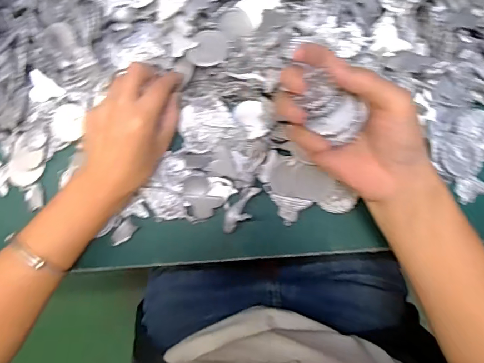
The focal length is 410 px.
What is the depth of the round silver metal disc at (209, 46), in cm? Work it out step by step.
Endpoints: (186, 53), (227, 53)
Physical size ≈ 3.9 cm
Size in the image = 227 - 186 = 41 px
Depth = focal length · physical size / size in the image = 410 · 3.9 / 41 = 39.0 cm
